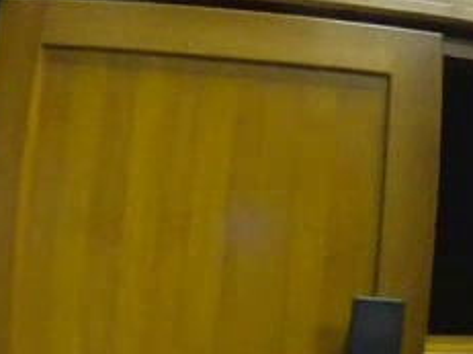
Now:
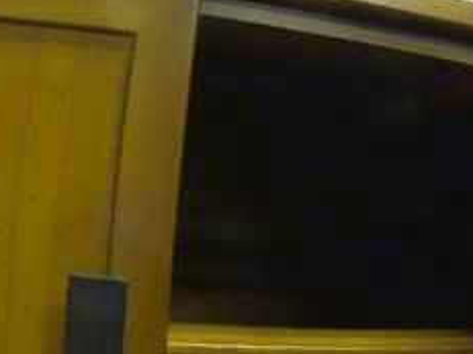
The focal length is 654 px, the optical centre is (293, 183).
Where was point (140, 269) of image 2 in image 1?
[407, 289]
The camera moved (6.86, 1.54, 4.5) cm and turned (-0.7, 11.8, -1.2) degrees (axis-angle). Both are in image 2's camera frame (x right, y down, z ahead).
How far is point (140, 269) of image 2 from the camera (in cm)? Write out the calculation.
Match in image 1: (407, 289)
Lens distortion: too large to triangulate
Depth ≈ 34.4 cm
